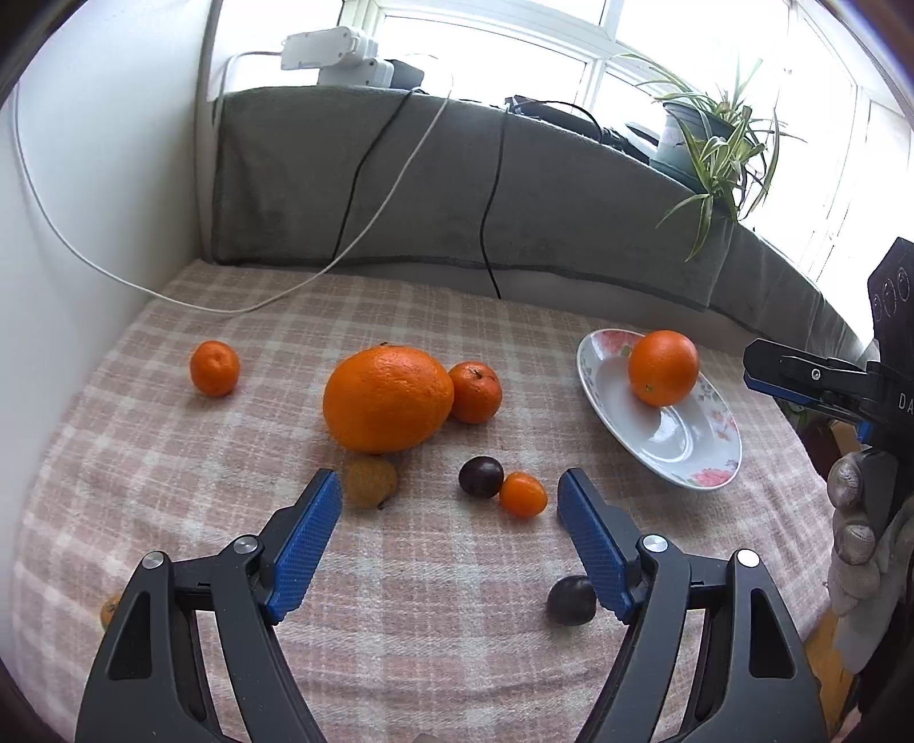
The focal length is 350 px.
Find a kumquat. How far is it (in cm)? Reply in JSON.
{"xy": [523, 495], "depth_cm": 18.3}
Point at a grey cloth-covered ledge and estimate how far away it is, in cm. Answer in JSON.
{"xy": [457, 189], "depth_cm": 32.1}
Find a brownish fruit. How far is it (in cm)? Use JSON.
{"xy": [370, 482], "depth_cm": 17.1}
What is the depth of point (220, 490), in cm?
15.9
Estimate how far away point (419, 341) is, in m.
0.289
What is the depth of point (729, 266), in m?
0.374
